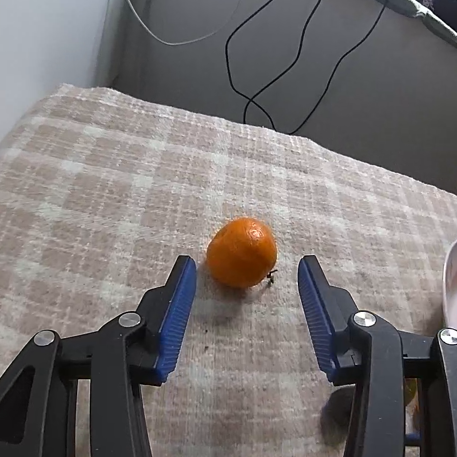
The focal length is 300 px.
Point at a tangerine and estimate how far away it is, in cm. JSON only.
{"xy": [242, 252], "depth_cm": 14.1}
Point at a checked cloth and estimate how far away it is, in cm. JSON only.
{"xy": [84, 204], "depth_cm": 15.8}
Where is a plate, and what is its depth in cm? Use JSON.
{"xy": [452, 266], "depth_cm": 19.8}
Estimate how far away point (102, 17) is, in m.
0.31
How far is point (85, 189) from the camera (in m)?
0.17
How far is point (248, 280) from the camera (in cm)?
14.6
